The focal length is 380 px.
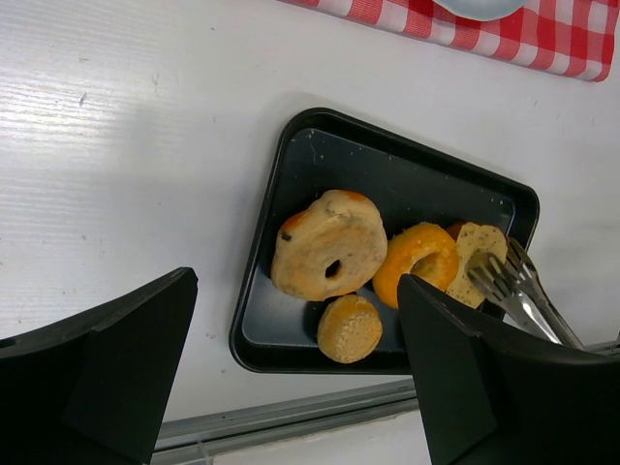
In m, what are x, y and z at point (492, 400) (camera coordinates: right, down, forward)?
(0.035, 0.032, 0.073)

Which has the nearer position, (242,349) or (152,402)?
(152,402)

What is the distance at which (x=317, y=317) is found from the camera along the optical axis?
15.17 inches

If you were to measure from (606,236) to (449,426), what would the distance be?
63.1cm

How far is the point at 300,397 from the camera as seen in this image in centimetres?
40.3

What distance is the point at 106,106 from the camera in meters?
0.265

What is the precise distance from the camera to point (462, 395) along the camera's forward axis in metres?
0.087

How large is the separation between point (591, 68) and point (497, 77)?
5.39 inches

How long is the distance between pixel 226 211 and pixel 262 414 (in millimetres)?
215

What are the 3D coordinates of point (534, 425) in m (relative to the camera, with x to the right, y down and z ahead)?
(0.037, 0.031, 0.062)

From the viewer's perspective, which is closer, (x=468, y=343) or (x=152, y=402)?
(x=468, y=343)

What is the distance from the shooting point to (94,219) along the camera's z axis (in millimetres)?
280

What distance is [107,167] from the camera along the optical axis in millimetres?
275

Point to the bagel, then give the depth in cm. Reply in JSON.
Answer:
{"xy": [328, 245], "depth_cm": 31.4}

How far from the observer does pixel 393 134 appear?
0.344m

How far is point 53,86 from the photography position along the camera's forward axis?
0.822 ft

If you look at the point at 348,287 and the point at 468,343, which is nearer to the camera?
the point at 468,343

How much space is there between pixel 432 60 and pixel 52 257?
1.212ft
